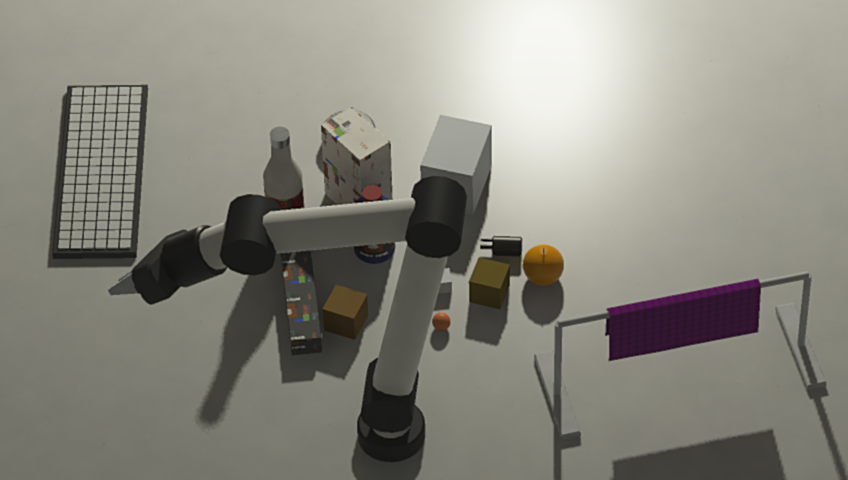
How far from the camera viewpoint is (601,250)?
538.8 centimetres

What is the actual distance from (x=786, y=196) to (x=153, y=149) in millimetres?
1004

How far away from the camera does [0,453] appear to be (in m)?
5.153

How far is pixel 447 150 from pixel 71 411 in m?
0.717

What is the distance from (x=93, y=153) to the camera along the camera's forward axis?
551.5cm

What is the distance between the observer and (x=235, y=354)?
526.7cm

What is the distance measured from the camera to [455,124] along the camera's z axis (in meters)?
5.439

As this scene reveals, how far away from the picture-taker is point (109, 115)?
5.568 meters

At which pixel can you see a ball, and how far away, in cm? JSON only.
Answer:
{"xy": [441, 321], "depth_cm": 526.9}

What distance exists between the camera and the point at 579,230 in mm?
5416

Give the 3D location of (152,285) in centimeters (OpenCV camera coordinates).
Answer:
(-37.8, 6.3, 484.8)

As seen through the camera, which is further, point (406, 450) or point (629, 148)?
point (629, 148)

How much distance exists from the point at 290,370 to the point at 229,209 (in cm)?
48.5

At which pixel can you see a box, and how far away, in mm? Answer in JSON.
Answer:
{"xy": [460, 155], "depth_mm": 5397}

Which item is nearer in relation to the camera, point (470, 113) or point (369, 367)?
point (369, 367)

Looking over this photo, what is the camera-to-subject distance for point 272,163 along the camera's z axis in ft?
17.330

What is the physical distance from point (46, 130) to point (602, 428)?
1.062 meters

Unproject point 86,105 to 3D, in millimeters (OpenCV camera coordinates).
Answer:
(-541, -216, 5583)
